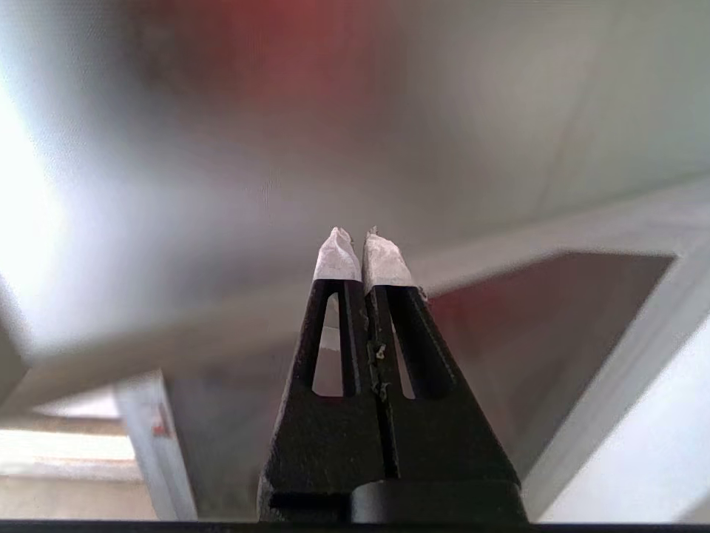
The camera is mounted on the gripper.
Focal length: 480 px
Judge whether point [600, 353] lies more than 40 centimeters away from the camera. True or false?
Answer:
True
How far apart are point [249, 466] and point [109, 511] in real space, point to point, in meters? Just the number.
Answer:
0.578
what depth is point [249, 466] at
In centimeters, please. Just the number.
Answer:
74.4
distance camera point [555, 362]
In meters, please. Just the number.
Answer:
0.600
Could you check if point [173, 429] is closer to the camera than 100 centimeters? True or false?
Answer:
True
